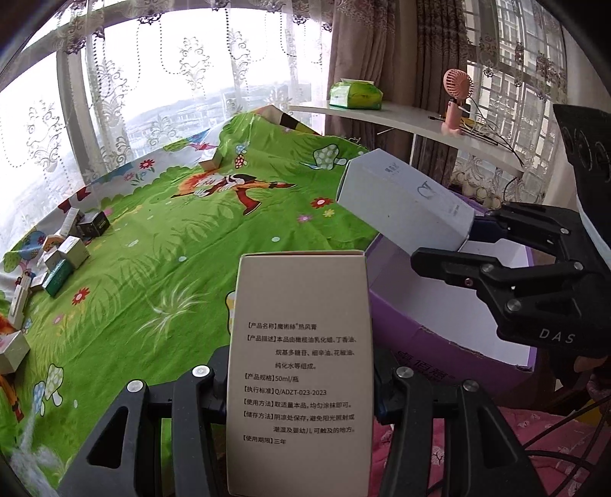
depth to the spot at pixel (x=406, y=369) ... 3.0 inches
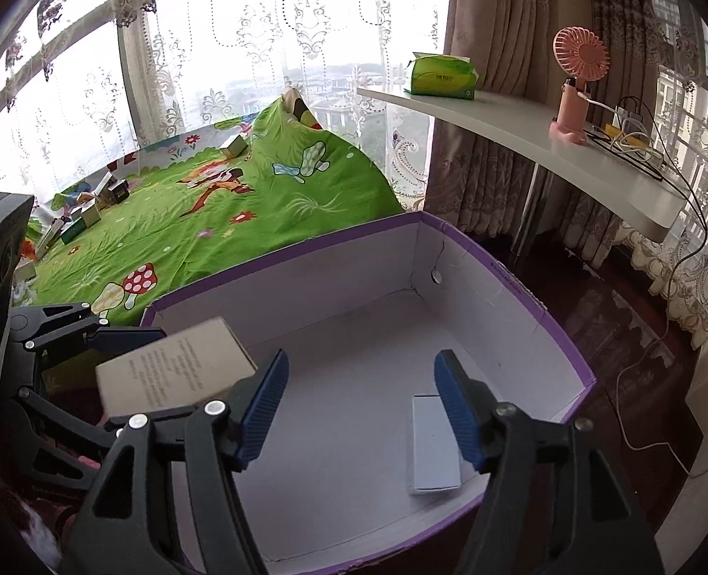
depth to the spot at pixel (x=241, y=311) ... 10.8 inches
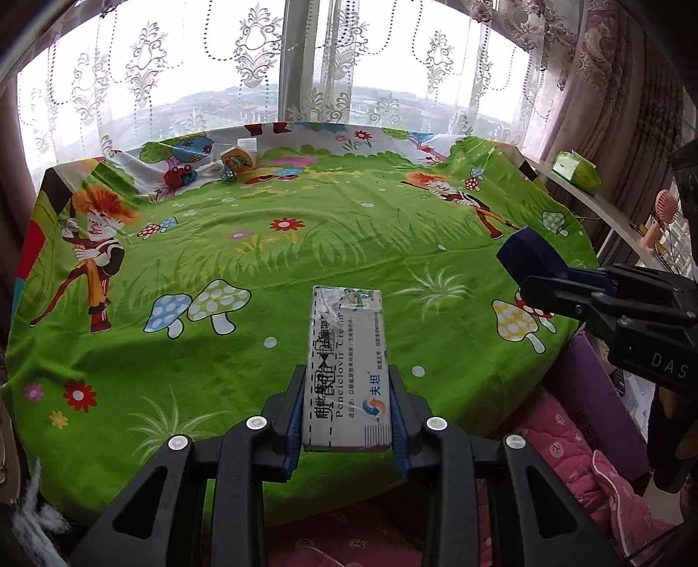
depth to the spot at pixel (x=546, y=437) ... 7.7 inches
